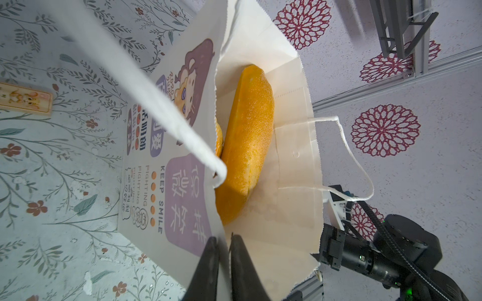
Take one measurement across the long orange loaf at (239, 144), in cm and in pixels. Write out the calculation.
Real span: about 5.1 cm
Edges: (224, 141), (267, 150)
Span in the image = sqrt((267 - 224)^2 + (150 - 141)^2) = 44 px
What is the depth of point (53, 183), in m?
0.243
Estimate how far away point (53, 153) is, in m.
0.249
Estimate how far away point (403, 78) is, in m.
0.662
